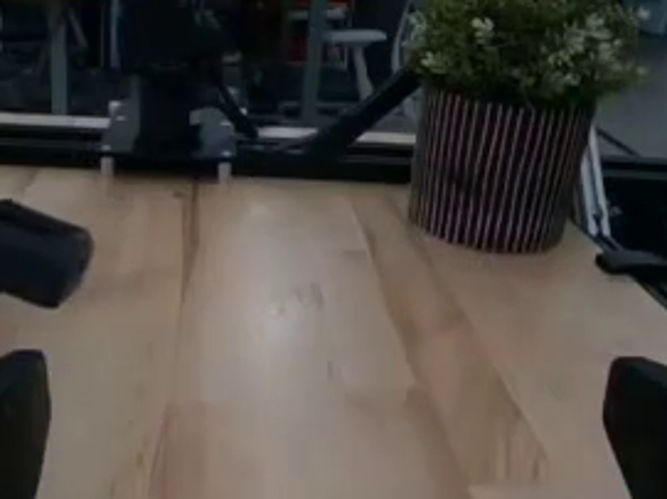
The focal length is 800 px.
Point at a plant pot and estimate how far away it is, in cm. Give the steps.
Location: (500, 151)
Edges: (415, 166), (577, 181)
Size in pixels = √((577 − 415)² + (181 − 166)²) = 163 px
Physical size ≈ 12.1 cm
Depth = focal length × physical size / size in pixels = 800 × 12.1 / 163 = 59.4 cm
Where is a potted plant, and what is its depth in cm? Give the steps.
Location: (523, 33)
Edges: (424, 92), (614, 92)
Size in pixels = 614 − 424 = 190 px
Physical size ≈ 13.3 cm
Depth = focal length × physical size / size in pixels = 800 × 13.3 / 190 = 56.0 cm
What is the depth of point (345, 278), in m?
0.54
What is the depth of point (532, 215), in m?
0.60
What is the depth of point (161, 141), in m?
0.73
